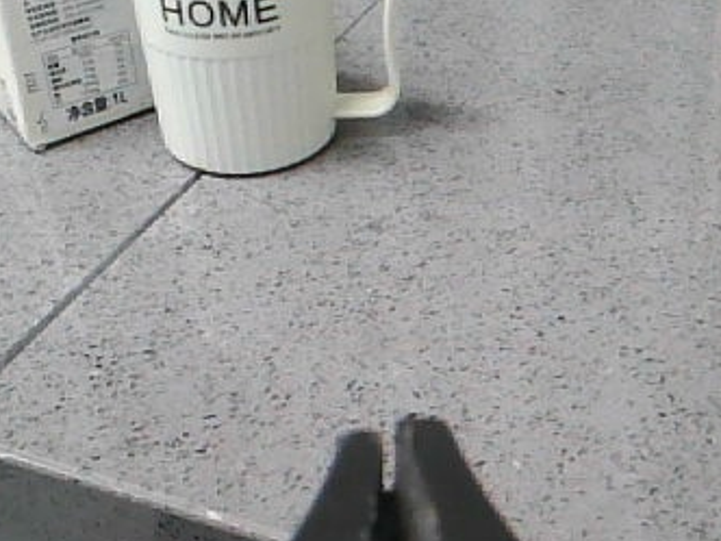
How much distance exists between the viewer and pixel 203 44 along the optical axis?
1.316 ft

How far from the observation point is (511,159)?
0.440m

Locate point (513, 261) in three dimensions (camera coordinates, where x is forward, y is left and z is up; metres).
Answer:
(0.384, -0.055, 0.003)

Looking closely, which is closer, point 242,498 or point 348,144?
point 242,498

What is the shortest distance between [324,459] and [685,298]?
13.8cm

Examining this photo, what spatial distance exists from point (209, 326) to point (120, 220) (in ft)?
0.262

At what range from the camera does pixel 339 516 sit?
94 mm

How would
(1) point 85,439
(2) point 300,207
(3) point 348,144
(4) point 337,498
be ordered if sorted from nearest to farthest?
1. (4) point 337,498
2. (1) point 85,439
3. (2) point 300,207
4. (3) point 348,144

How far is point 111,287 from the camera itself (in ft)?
1.266

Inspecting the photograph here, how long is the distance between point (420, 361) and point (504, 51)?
230mm

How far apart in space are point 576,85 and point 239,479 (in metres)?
0.266

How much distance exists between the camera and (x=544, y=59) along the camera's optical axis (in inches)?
20.11

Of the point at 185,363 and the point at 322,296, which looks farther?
the point at 322,296

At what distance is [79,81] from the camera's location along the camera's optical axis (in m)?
0.459

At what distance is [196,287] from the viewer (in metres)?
0.383

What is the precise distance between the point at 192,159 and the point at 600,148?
0.559 ft

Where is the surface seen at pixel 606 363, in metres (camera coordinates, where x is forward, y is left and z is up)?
(0.339, -0.078, -0.030)

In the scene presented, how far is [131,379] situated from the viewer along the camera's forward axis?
13.65 inches

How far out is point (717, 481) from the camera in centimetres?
29.9

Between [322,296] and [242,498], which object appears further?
[322,296]

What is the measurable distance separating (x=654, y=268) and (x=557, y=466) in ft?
0.332

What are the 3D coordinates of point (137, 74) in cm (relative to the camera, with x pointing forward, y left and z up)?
(47.5, 9.9, 8.7)

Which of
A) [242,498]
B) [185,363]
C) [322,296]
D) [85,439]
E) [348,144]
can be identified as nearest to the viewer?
[242,498]
